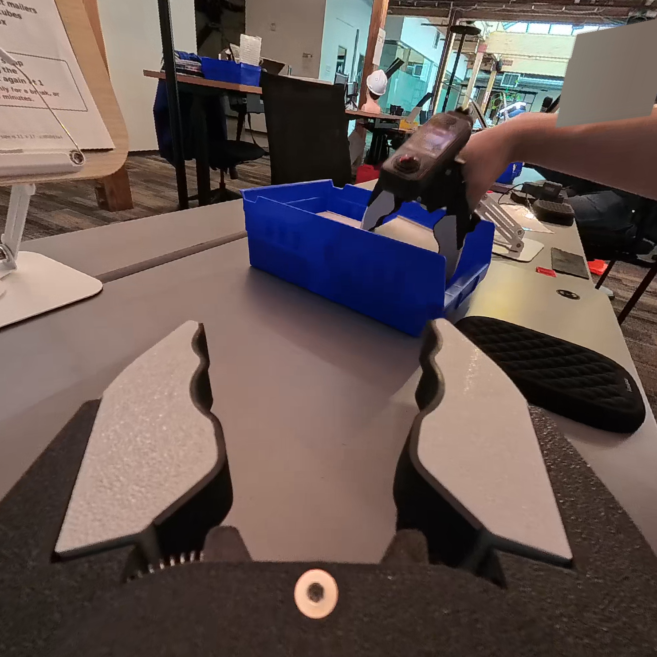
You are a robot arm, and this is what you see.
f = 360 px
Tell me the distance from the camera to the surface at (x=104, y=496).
around 63 millimetres
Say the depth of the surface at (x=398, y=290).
around 394 millimetres
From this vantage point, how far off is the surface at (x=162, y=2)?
around 1573 millimetres
